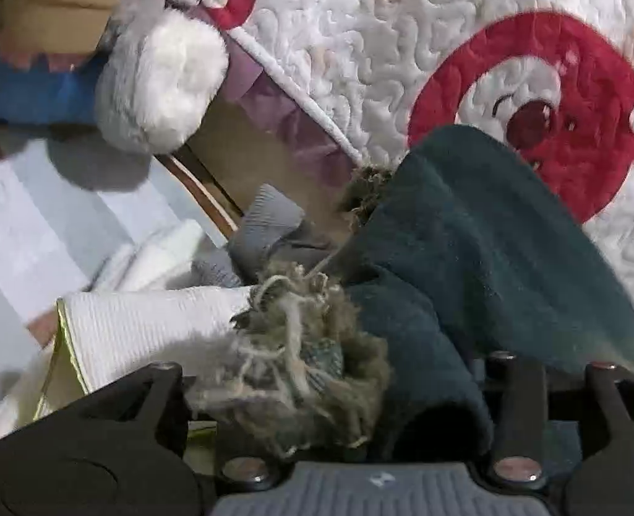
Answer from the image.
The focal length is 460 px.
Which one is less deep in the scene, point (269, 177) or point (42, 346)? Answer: Point (42, 346).
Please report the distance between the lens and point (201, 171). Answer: Around 45 cm.
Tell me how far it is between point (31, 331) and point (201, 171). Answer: Around 25 cm.
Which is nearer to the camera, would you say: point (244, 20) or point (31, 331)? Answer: Point (31, 331).
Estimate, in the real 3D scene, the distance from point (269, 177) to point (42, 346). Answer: Around 26 cm.
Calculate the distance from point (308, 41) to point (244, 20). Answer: Around 6 cm.
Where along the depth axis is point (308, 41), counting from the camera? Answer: Around 36 cm.
